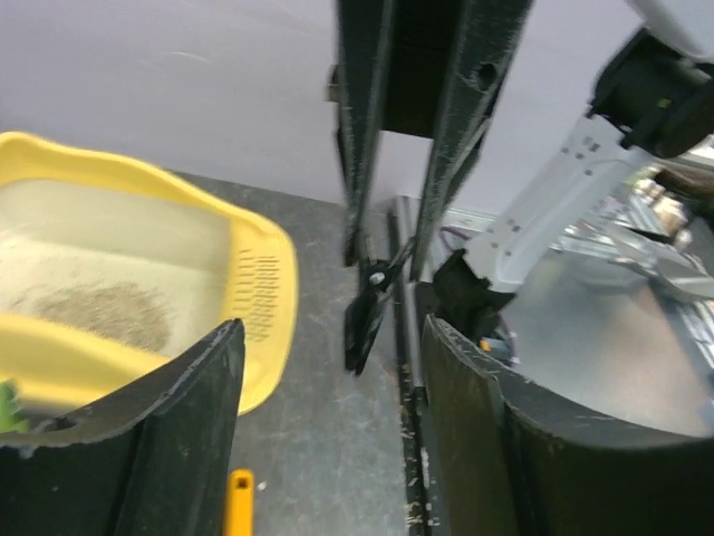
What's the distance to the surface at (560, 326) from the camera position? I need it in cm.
74.6 cm
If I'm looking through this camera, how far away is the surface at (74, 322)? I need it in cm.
51.4 cm
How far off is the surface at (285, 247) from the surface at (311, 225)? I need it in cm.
18.9 cm
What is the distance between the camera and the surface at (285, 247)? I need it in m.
0.571 m
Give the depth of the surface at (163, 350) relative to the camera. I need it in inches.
21.1 in
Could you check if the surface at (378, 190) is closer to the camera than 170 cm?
yes
